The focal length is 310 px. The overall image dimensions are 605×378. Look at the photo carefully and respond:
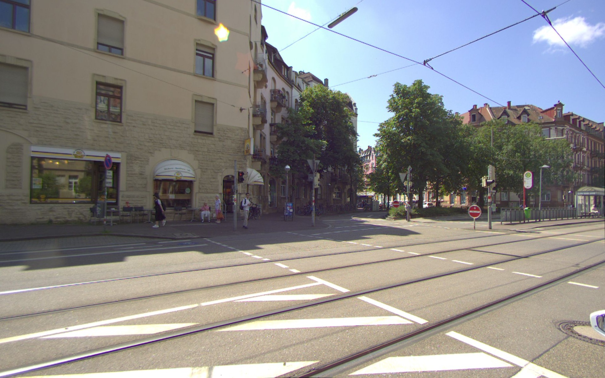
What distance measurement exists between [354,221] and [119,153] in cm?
1448

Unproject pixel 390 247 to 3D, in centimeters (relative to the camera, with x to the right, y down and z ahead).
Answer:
(251, 160, 913)

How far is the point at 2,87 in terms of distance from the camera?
46.1 ft

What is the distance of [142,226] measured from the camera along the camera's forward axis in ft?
46.2

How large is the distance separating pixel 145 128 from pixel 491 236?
17925mm

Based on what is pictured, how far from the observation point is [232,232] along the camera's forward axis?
46.8ft

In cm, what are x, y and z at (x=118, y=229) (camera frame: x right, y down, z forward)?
(-790, 156, 1319)

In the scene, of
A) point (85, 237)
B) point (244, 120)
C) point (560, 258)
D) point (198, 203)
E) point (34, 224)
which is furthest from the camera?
point (244, 120)

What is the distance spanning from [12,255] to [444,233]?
14.9 metres

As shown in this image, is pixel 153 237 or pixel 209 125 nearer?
pixel 153 237

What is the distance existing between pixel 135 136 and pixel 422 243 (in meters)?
15.5

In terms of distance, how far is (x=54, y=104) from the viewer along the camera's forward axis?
15.0m

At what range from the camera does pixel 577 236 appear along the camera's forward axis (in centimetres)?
1302

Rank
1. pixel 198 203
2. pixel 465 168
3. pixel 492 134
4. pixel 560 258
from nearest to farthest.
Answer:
1. pixel 560 258
2. pixel 198 203
3. pixel 465 168
4. pixel 492 134

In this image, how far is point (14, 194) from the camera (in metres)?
14.1

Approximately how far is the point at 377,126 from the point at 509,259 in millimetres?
23760

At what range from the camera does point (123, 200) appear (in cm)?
1656

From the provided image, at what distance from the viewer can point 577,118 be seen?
2526 inches

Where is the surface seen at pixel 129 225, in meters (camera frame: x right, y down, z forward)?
(-8.37, 1.56, 14.83)

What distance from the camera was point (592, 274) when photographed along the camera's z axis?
6.12 metres

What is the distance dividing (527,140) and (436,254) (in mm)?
46086

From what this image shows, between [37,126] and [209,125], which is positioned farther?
[209,125]
